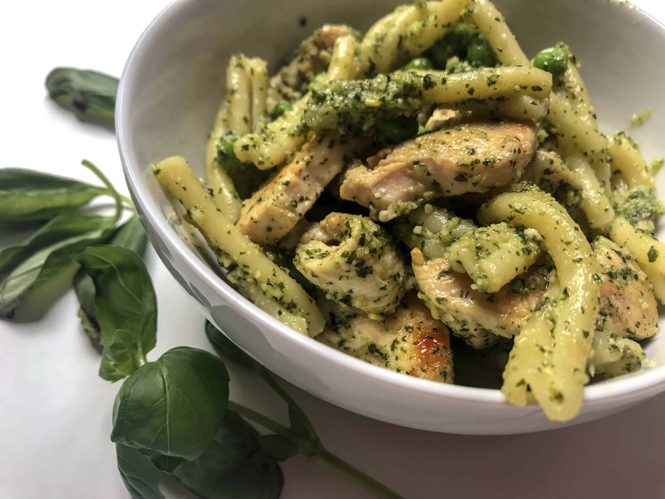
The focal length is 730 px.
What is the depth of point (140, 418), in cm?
15.6
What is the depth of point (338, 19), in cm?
22.6
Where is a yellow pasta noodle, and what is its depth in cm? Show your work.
Position in the image: (561, 312)
Endpoints: (543, 192), (559, 420)
Span in pixels = sqrt((559 - 543)**2 + (420 - 192)**2) = 229 px
True span ~ 4.6 cm
Depth = focal length * true span / span in pixels = 730 * 4.6 / 229 = 14.7 cm
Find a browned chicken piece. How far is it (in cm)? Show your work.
Position in the image: (441, 166)
Endpoints: (341, 195), (535, 138)
Span in pixels = sqrt((535 - 341)**2 + (195 - 138)**2) = 202 px
True span ~ 4.6 cm
Depth = focal length * true span / span in pixels = 730 * 4.6 / 202 = 16.6 cm
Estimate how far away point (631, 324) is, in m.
0.163
